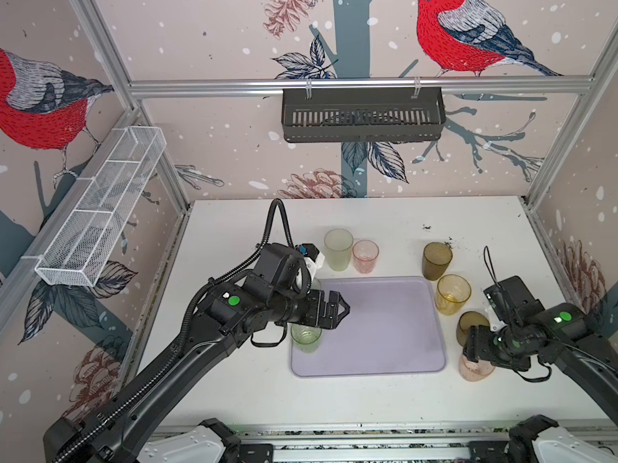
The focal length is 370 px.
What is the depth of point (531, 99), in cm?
99.7
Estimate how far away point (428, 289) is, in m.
1.001
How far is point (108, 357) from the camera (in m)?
0.874
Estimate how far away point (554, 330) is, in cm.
51.6
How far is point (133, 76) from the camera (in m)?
0.935
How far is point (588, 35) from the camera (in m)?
0.872
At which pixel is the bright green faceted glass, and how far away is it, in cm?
(307, 338), 91.4 cm
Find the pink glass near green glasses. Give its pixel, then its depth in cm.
(365, 252), 105.6 cm
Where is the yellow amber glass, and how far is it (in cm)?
(453, 291), 98.1 cm
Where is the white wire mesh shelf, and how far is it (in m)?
(72, 258), 0.703 m
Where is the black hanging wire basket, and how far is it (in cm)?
(309, 115), 95.2 cm
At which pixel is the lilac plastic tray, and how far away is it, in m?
(386, 325), 0.943 m
